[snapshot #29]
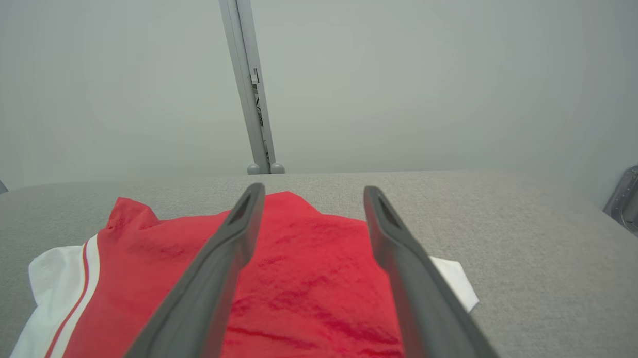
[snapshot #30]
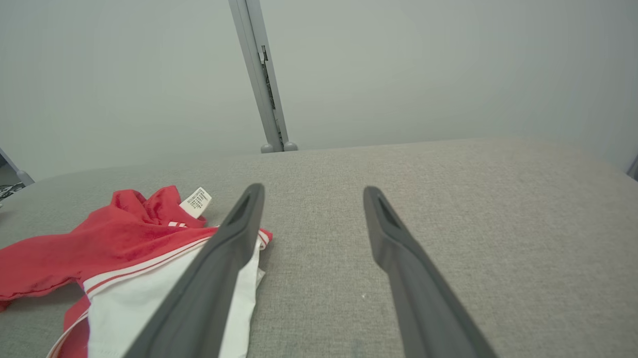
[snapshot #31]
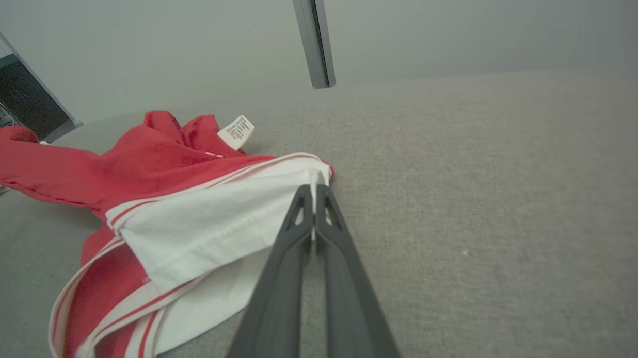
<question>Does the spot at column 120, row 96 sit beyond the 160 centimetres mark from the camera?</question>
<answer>No.</answer>
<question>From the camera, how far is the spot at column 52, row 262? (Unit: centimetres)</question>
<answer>The spot at column 52, row 262 sits about 20.0 centimetres away.</answer>
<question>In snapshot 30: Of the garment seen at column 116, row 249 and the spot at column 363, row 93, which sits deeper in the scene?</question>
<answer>The spot at column 363, row 93 is the more distant one.</answer>
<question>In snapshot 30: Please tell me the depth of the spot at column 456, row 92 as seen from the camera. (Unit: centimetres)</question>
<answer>It's 60.6 centimetres away.</answer>
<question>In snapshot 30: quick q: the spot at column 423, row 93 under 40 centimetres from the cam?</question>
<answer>No.</answer>
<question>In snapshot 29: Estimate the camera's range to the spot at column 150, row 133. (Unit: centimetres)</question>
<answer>70.2 centimetres, roughly.</answer>
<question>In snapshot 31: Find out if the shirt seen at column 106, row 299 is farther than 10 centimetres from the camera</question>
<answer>Yes.</answer>
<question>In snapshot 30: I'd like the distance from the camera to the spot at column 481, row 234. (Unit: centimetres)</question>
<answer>Close to 24.0 centimetres.</answer>
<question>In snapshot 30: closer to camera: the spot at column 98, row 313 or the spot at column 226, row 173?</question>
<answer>The spot at column 98, row 313 is the nearer one.</answer>
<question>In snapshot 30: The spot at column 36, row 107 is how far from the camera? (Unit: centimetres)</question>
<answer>72.6 centimetres.</answer>
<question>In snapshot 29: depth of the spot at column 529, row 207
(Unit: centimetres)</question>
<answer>It's about 31.6 centimetres away.</answer>
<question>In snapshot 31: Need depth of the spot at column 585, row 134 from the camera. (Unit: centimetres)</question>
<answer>I'd say 19.2 centimetres.</answer>
